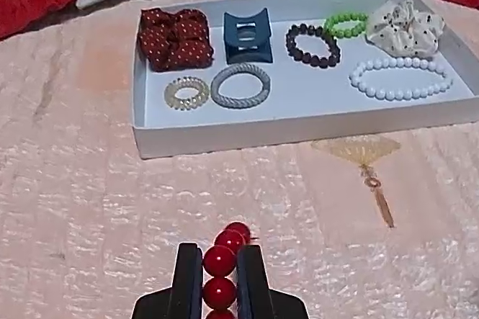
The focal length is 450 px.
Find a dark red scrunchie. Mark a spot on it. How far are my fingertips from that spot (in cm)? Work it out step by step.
Where the fingertips would meet: at (214, 270), depth ≈ 13.1 cm
Dark red scrunchie: at (175, 37), depth ≈ 44.7 cm
Ahead = object depth - fingertip depth = 44.7 - 13.1 = 31.6 cm
Right of the fingertips ≈ -4.1 cm
Down from the fingertips ≈ -15.7 cm
Total distance = √(ahead² + right² + down²) = √(31.6² + (-4.1)² + (-15.7)²) = 35.5 cm
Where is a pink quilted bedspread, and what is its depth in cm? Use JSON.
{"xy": [49, 188], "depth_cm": 34.1}
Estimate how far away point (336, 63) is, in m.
0.431
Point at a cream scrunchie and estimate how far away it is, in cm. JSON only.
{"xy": [405, 27], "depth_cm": 44.1}
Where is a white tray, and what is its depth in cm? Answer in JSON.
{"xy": [323, 123], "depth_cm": 34.7}
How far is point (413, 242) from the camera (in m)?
0.285
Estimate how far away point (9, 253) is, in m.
0.297
